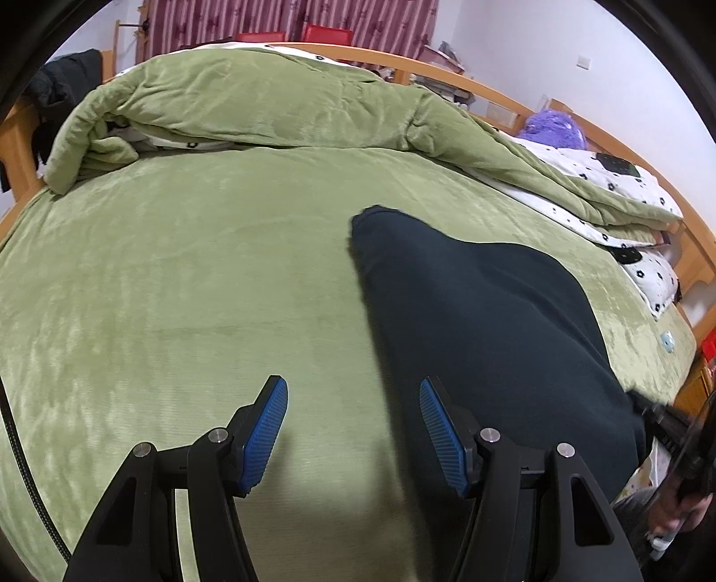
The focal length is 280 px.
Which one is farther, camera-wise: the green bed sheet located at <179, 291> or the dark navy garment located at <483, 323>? The green bed sheet
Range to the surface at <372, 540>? About 5.2 inches
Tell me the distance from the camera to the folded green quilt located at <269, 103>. About 17.2 inches
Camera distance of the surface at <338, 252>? About 11.6 inches
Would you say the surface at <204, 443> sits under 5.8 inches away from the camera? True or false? True
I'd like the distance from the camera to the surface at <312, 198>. About 14.2 inches
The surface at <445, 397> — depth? About 3.9 inches
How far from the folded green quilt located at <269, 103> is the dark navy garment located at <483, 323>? About 22.8 inches
